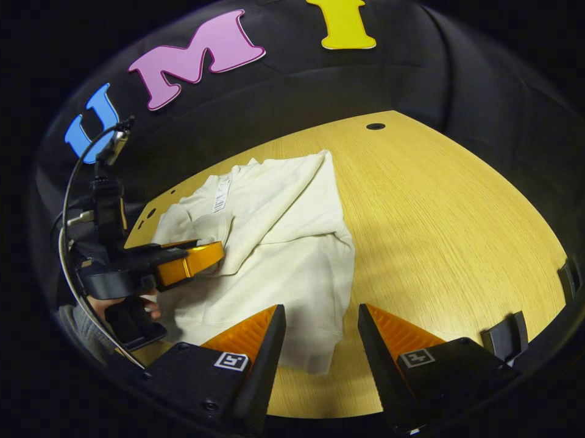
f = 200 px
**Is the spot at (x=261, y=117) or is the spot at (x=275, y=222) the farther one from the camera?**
the spot at (x=261, y=117)

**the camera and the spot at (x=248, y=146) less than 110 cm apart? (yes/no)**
yes

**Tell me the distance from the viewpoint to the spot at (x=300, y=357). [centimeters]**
roughly 15.8 cm

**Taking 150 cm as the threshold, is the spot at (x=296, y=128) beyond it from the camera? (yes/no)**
no

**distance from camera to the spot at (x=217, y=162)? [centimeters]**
roughly 65.5 cm

